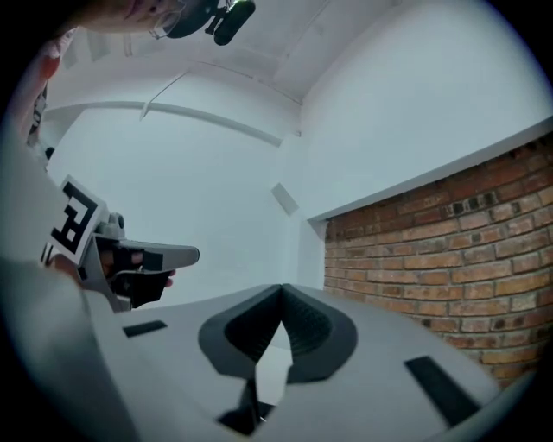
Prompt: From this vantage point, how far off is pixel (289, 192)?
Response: 85.4 centimetres

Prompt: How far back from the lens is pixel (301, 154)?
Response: 100.0 centimetres

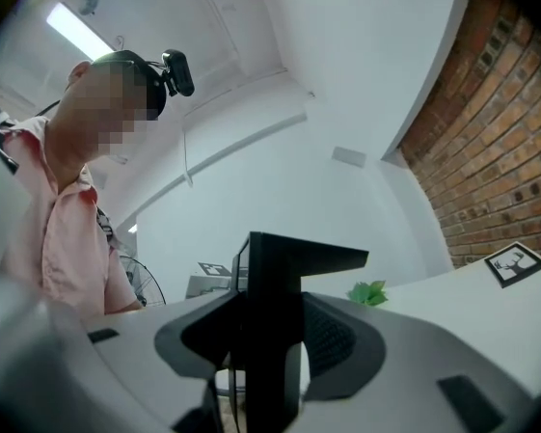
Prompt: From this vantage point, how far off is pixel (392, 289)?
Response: 49.8 centimetres

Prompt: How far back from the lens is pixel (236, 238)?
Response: 102.6 centimetres

